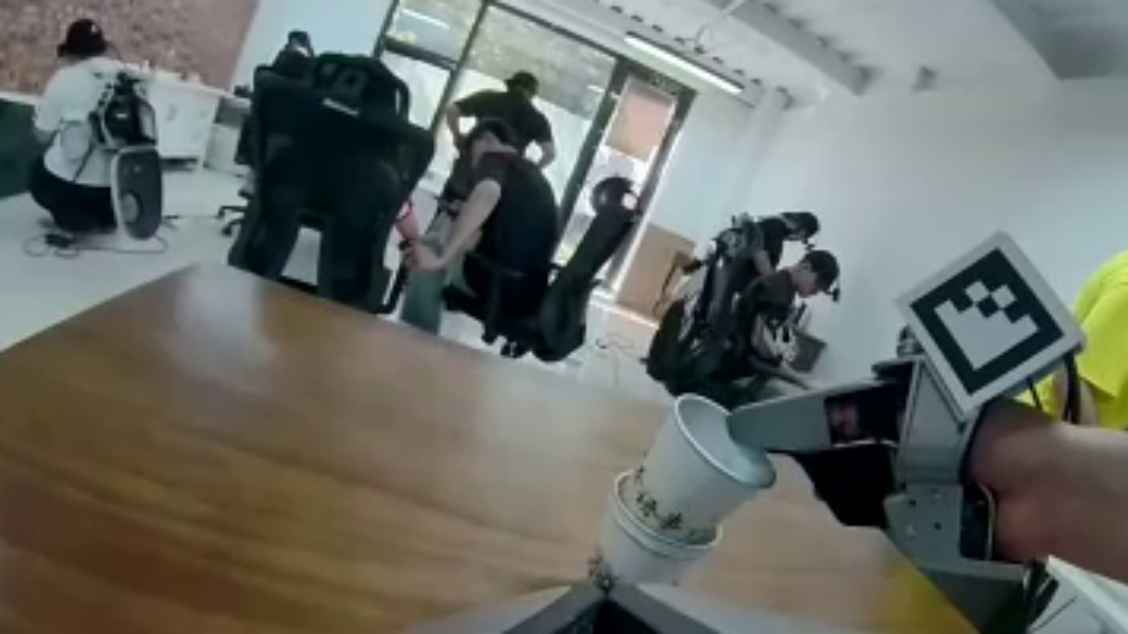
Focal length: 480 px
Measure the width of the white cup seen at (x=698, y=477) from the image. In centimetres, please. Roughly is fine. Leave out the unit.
7
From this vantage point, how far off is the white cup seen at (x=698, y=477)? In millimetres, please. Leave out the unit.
244
